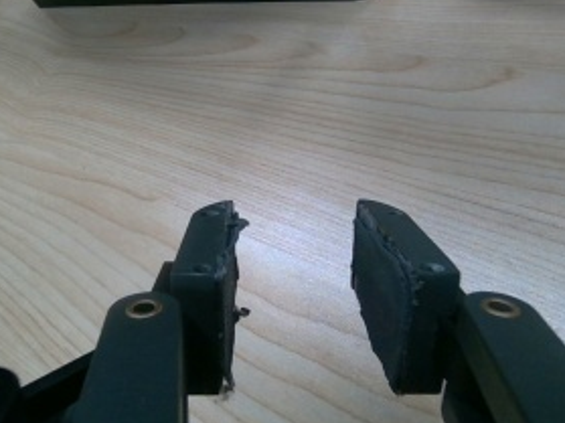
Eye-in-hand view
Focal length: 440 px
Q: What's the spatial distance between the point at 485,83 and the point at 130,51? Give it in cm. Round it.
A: 19 centimetres
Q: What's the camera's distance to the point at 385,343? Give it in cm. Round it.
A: 9 centimetres
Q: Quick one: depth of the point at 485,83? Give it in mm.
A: 166 millimetres
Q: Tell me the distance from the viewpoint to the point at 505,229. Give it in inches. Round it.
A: 6 inches
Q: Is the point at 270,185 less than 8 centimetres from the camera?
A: no
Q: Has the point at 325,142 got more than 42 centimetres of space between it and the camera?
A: no
